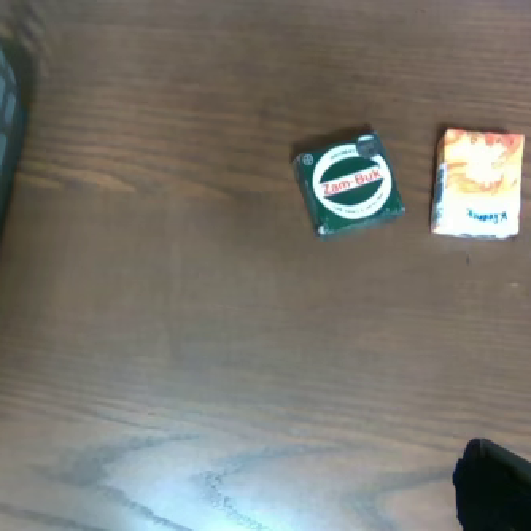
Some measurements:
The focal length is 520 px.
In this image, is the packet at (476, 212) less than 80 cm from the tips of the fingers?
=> yes
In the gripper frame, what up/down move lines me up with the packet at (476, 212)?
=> down by 3.9 cm
